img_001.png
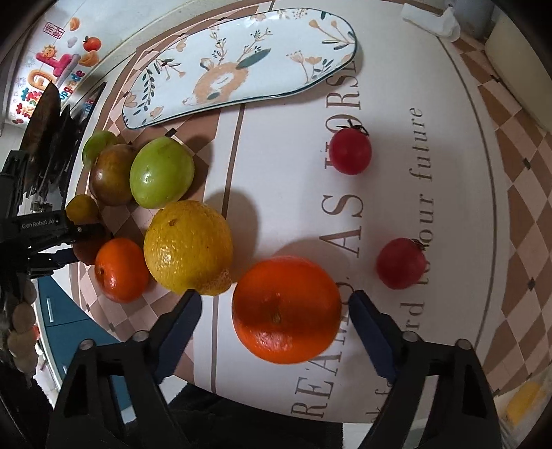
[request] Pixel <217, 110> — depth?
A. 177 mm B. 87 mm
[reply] A
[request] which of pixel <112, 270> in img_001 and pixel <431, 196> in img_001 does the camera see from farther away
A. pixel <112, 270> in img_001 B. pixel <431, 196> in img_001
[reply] A
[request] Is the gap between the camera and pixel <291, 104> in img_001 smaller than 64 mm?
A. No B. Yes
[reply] A
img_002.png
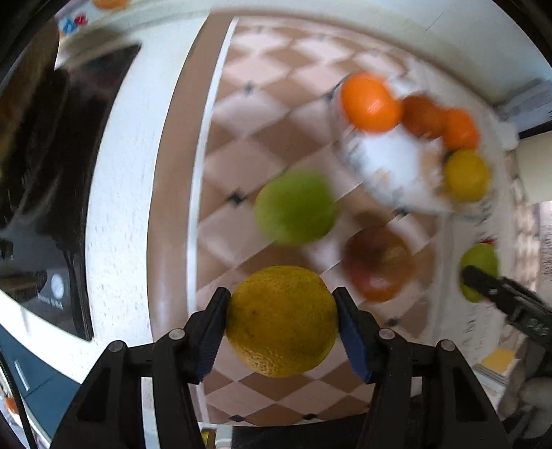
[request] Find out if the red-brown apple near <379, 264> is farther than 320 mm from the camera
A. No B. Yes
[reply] A
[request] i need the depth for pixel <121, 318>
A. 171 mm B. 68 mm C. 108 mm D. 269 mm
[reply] A
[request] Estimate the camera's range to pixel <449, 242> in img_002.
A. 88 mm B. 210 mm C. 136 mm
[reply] B
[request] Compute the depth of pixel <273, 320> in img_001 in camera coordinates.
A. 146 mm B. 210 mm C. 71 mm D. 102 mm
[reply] D
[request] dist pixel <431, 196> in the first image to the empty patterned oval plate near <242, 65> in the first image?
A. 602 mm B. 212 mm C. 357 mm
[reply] B
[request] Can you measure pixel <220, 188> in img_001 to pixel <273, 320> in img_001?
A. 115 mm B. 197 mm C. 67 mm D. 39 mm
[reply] A
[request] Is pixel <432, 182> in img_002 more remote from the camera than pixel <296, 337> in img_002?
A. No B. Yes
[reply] B
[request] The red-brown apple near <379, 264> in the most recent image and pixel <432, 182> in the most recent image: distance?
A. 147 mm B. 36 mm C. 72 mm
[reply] A
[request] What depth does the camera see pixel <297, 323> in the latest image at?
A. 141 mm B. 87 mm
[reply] B
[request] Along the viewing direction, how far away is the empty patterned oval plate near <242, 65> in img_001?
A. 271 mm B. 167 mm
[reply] B
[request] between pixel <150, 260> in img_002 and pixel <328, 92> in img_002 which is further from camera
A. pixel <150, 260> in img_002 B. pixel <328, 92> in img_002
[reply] B
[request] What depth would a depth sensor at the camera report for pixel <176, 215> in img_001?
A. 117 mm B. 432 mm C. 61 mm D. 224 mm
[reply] A
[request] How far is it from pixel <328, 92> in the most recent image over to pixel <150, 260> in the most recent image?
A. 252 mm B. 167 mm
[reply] A
